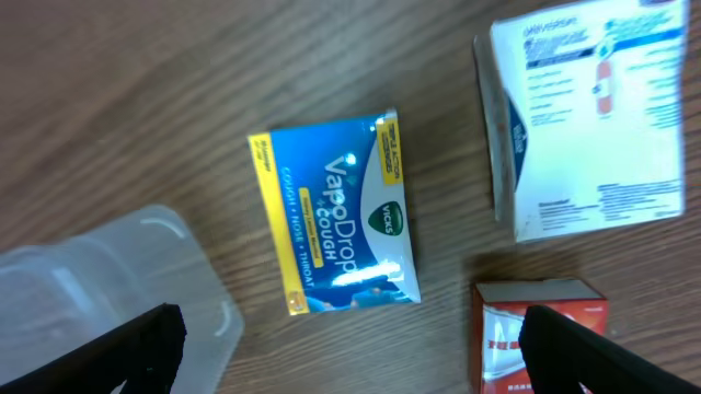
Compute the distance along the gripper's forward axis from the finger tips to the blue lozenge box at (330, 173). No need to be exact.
4 inches

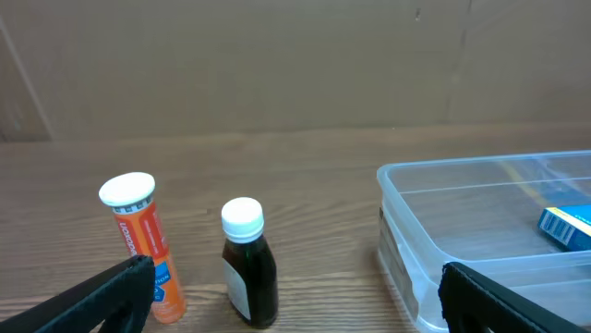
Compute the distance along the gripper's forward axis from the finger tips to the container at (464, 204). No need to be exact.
8 inches

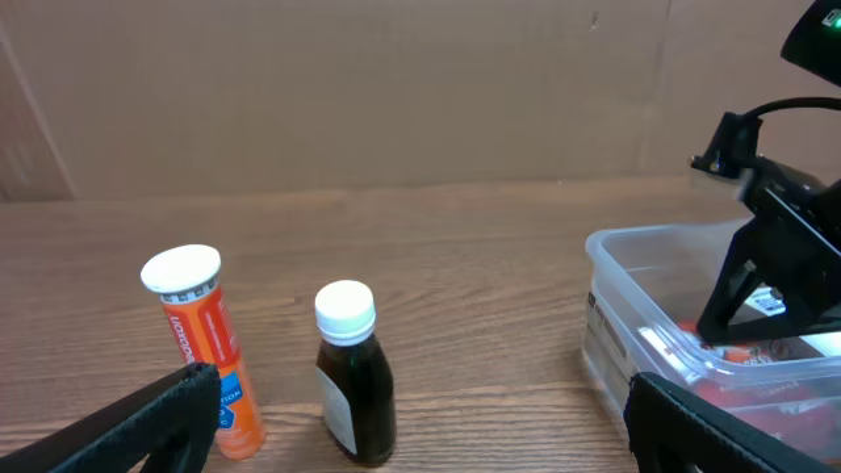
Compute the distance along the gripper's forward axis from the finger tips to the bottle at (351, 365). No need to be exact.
4 inches

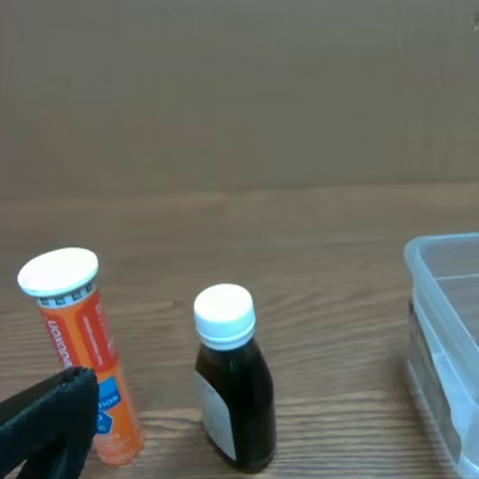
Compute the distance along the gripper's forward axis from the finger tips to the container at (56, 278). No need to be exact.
4 inches

